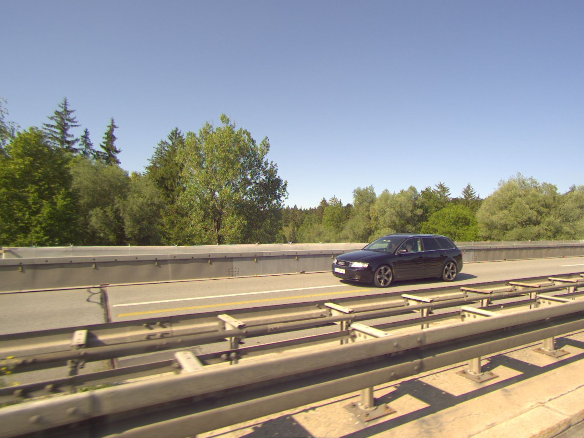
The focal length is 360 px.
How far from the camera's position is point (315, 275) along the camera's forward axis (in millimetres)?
11190

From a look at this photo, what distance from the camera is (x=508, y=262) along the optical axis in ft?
49.3

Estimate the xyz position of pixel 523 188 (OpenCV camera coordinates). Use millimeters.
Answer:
(40161, -5052, 60687)

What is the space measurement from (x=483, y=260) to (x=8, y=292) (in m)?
13.2

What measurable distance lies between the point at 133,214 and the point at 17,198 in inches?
487

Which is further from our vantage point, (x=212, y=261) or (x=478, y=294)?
(x=212, y=261)

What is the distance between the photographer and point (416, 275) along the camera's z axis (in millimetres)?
11317

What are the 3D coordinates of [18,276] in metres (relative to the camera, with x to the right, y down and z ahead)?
(-6.45, 1.31, 8.74)

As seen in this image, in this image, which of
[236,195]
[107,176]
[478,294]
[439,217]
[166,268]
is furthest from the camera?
[439,217]

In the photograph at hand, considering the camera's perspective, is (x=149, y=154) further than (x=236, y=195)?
Yes

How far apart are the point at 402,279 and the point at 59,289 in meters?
8.93

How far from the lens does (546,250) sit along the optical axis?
20240mm

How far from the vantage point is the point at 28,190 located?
15.7 metres

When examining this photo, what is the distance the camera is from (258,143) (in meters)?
47.6

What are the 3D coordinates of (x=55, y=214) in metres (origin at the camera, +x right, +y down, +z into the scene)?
(-10.32, -0.18, 16.11)

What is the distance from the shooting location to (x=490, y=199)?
200 ft

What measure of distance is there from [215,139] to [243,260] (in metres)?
31.0

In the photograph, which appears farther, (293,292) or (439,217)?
(439,217)

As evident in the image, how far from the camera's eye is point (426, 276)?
1078cm

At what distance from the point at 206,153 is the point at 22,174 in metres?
26.3

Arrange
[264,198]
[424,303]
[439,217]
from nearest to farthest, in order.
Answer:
[424,303] → [264,198] → [439,217]

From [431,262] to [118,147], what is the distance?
55599mm

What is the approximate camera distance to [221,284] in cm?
939
